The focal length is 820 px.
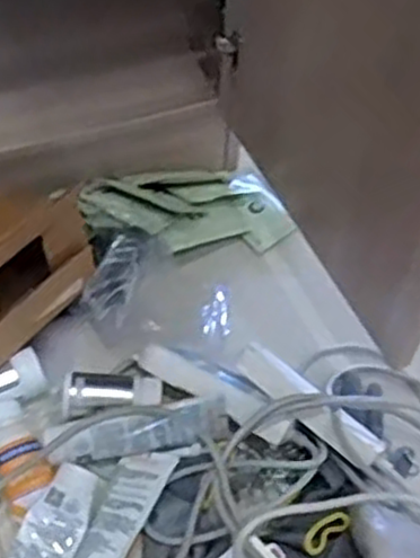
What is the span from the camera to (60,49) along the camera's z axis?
1.03 meters

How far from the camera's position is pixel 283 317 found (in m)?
0.92

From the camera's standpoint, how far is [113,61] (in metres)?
1.02

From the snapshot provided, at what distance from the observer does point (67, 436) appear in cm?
78.2

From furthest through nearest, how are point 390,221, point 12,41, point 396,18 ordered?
point 12,41 > point 390,221 > point 396,18

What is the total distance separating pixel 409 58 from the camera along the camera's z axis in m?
0.60

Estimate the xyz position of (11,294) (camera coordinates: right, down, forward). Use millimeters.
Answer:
(-196, 16, 817)

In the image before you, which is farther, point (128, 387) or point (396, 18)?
point (128, 387)

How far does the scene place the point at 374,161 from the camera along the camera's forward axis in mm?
694

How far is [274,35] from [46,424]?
42.9 centimetres

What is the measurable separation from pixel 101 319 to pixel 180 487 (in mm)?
198

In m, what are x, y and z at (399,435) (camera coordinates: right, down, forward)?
(0.192, 0.160, 0.830)

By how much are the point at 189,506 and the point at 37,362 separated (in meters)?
0.21

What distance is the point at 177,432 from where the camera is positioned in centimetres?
78.5

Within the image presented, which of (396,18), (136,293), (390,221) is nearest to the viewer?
(396,18)

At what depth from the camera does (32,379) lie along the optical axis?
0.82m

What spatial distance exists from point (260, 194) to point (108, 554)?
1.549ft

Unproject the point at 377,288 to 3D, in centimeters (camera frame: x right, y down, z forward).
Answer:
(15.3, 0.9, 75.2)

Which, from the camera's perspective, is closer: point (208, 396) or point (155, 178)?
point (208, 396)

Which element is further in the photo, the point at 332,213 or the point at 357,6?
the point at 332,213

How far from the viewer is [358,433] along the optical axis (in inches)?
30.95

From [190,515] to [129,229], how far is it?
30.0 centimetres

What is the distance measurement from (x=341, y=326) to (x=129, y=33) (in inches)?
17.34
